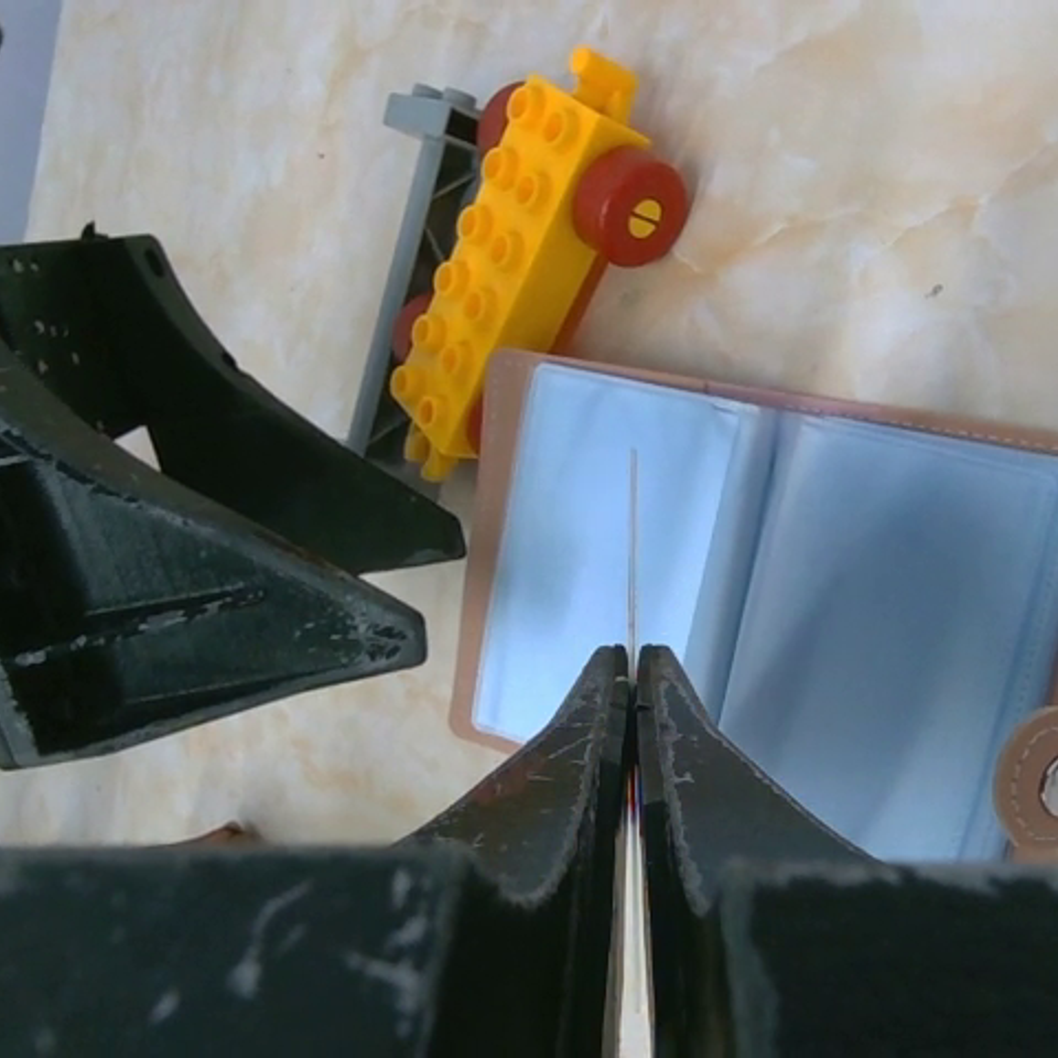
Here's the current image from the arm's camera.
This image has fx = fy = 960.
the red wheel at pixel (x=631, y=192) breadth:
27 mm
the yellow studded block depth from viewpoint:
242 mm
